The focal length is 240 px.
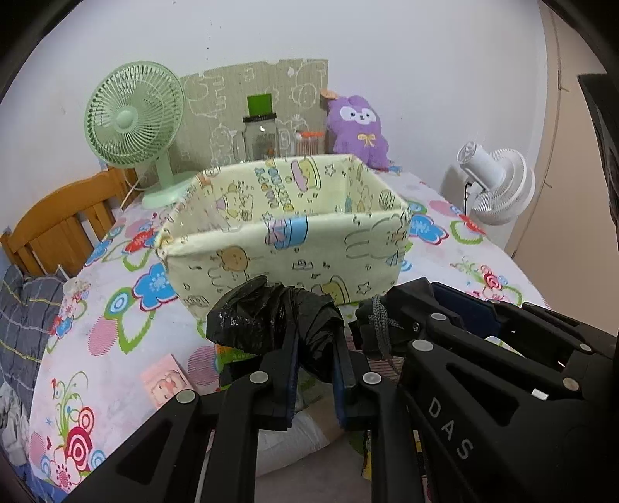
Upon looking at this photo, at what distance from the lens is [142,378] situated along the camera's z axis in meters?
0.163

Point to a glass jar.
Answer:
(260, 137)

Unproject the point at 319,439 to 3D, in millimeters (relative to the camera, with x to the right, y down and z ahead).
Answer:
(5, 110, 126)

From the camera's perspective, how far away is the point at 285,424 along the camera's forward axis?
0.063m

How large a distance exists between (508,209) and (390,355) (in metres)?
0.701

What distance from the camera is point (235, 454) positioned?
42 mm

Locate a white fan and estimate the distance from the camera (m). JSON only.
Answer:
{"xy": [499, 185], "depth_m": 0.540}

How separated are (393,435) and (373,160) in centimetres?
55.7

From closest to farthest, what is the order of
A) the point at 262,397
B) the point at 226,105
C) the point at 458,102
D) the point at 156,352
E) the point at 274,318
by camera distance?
the point at 262,397, the point at 274,318, the point at 156,352, the point at 226,105, the point at 458,102

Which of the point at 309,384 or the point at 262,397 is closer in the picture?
the point at 262,397

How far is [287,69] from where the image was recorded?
0.438 metres

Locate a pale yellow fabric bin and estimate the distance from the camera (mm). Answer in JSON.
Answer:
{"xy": [294, 247], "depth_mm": 165}

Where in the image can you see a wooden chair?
[62,220]

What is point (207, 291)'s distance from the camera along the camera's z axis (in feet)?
0.578

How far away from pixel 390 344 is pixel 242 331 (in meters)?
0.087

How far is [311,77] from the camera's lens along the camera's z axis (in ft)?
1.527

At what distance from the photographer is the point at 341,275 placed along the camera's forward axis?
0.194 meters

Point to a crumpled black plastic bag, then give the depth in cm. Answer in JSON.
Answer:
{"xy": [252, 317], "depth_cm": 13.1}

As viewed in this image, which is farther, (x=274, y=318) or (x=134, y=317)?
(x=134, y=317)

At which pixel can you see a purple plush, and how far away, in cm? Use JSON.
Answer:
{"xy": [358, 129], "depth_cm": 47.4}

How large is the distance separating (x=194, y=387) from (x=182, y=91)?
0.452 metres

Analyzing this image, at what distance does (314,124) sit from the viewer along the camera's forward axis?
0.557 m

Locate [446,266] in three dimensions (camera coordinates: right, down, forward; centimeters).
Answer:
(16.6, -0.4, 26.1)
